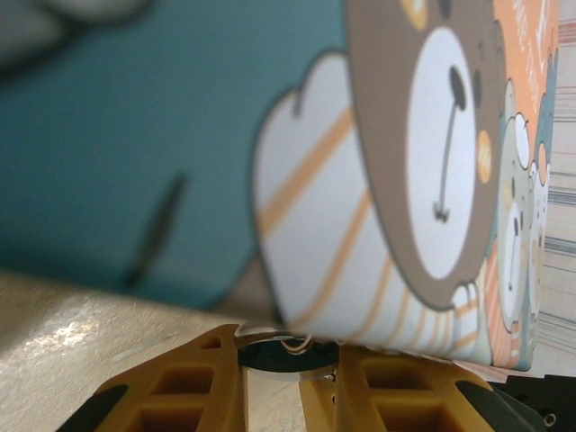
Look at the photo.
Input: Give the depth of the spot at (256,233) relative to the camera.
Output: Somewhere near 4.0 cm.
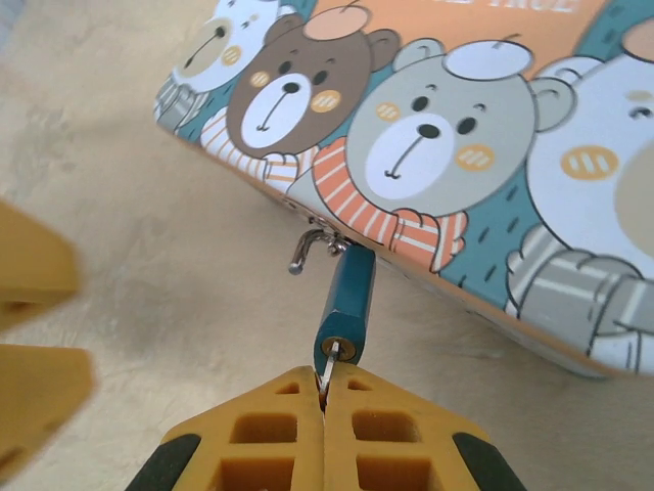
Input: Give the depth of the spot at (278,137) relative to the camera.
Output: Somewhere near 11.9 cm.
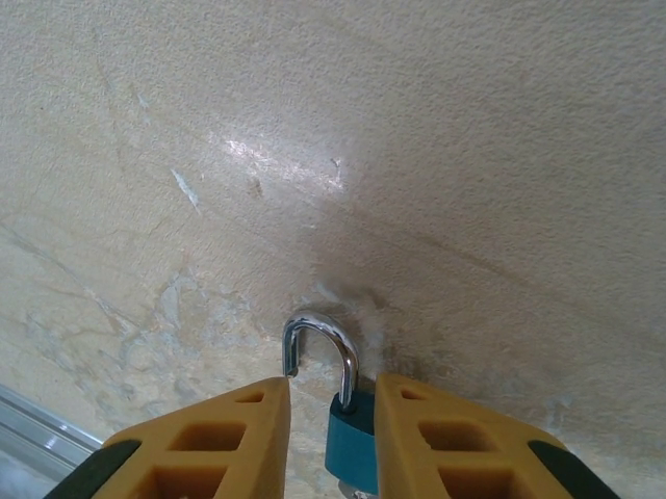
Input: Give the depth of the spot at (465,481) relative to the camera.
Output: Somewhere near 6.0 cm.
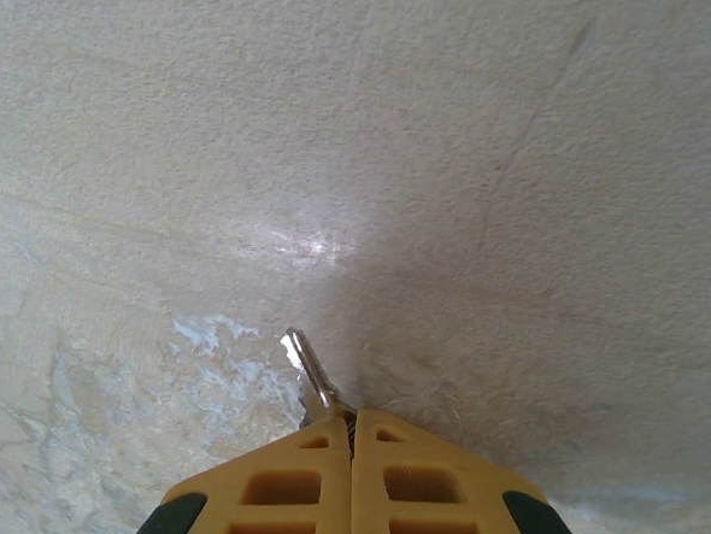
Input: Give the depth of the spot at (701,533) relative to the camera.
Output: Somewhere near 7.9 cm.
